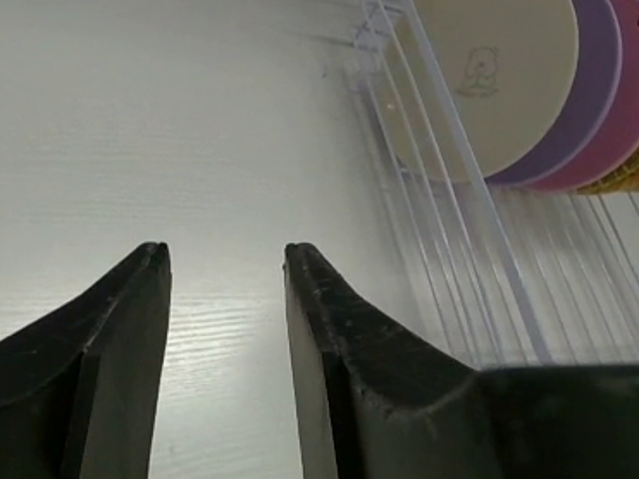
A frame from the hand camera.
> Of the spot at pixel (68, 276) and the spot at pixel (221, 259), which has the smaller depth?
spot at pixel (68, 276)
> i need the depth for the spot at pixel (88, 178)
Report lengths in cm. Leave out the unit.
45
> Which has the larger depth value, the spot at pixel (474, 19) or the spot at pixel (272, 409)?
spot at pixel (474, 19)
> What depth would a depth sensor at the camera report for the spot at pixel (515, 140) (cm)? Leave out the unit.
53
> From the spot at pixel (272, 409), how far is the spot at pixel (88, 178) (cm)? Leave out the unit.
20
